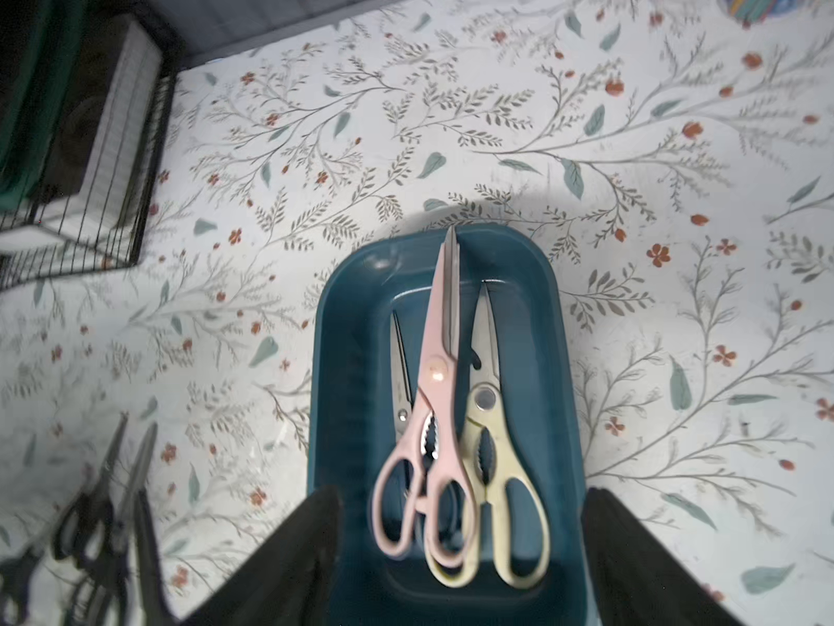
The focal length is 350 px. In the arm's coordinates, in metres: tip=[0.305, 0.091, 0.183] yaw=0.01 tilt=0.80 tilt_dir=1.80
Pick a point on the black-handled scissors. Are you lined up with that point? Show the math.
Black-handled scissors: pixel (102, 588)
Spot straight below the gripper: (517, 458)
Offset right in the image ≈ -0.364 m
Offset up in the image ≈ -0.108 m
Image right, in the arm's axes = (cos(yaw), sin(yaw)) = (cos(0.01), sin(0.01)) = (1.000, 0.010)
Image up, in the arm's axes = (-sin(yaw), cos(yaw)) = (-0.010, 1.000)
Move = offset right × image right + offset up × image up = -0.364 × (1.000, 0.010) + (-0.108) × (-0.010, 1.000) = (-0.363, -0.112) m
Goal = tip + move = (0.305, 0.091) + (-0.363, -0.112) = (-0.058, -0.021) m
Length of the move = √((-0.363)² + (-0.112)²) = 0.380 m
Lined up (within 0.02 m)? 0.380 ≥ 0.02, so no
